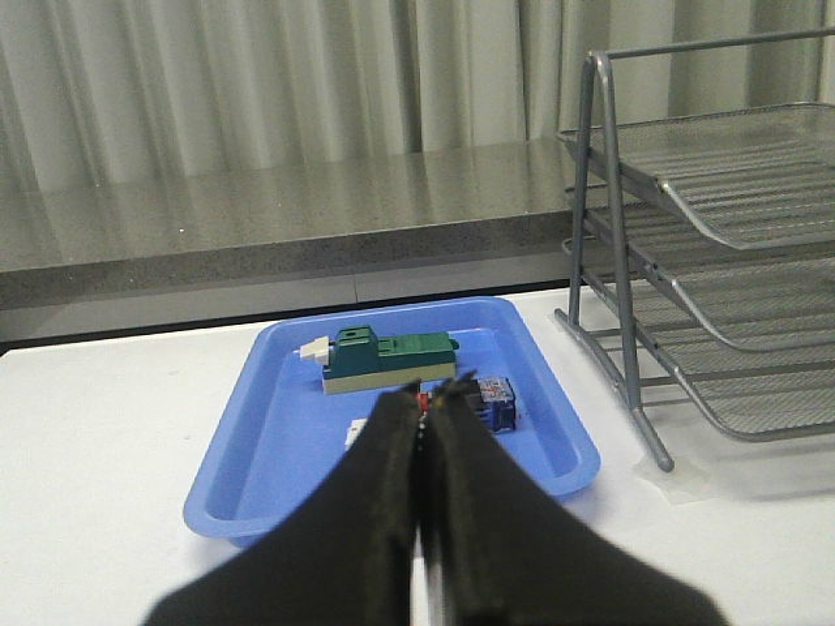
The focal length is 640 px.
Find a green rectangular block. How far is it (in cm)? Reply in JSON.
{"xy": [392, 355], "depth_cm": 56.7}
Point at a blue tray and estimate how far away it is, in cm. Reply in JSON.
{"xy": [281, 444], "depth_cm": 50.7}
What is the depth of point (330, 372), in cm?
56.7
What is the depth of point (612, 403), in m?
0.52
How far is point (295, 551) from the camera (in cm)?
6.9
